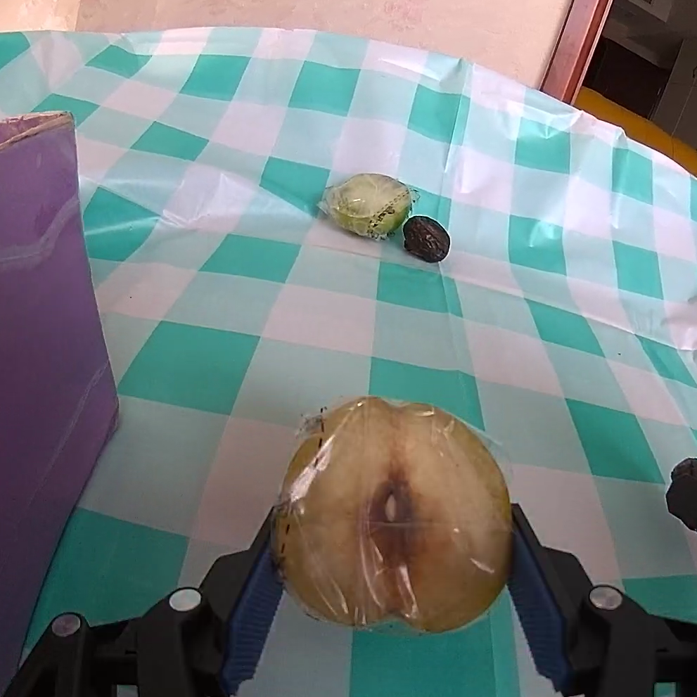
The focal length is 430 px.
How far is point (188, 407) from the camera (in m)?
0.167
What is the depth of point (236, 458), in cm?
15.7
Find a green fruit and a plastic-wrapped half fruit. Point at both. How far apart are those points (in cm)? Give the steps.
Green fruit: at (370, 203), depth ≈ 30.0 cm
Plastic-wrapped half fruit: at (393, 521), depth ≈ 9.8 cm
Offset in the image plane ≈ 18.1 cm
Depth offset = 30.0 - 9.8 = 20.2 cm
Total distance = sqrt(offset in the image plane^2 + depth offset^2) = sqrt(18.1^2 + 20.2^2) = 27.1 cm
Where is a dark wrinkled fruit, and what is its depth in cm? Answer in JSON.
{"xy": [425, 238], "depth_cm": 30.6}
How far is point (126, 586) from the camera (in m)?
0.110
